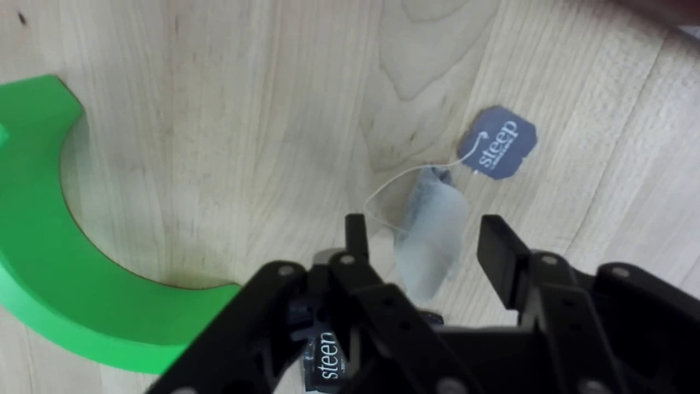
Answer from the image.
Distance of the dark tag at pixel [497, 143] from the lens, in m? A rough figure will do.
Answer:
Roughly 0.17 m
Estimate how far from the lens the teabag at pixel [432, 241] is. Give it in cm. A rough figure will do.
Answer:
Roughly 16 cm
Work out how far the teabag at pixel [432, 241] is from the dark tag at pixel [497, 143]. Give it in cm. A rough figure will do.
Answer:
Roughly 5 cm
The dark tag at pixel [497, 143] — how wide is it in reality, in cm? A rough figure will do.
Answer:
Roughly 3 cm
